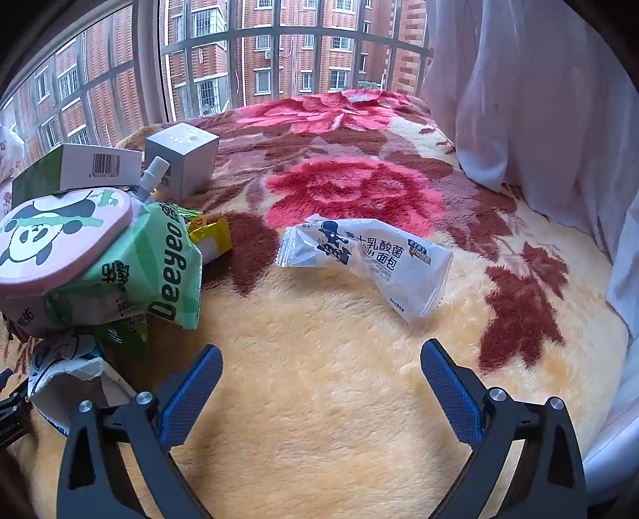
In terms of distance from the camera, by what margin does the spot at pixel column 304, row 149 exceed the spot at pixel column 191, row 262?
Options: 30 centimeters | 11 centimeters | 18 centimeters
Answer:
18 centimeters
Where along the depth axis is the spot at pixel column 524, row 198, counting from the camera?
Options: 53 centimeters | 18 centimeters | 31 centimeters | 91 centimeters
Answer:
31 centimeters
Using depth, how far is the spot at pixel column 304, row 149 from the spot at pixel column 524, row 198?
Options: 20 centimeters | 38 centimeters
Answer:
38 centimeters
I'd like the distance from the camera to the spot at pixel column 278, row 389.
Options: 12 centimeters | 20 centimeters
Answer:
12 centimeters
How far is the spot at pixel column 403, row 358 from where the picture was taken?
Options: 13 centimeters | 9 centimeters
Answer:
13 centimeters
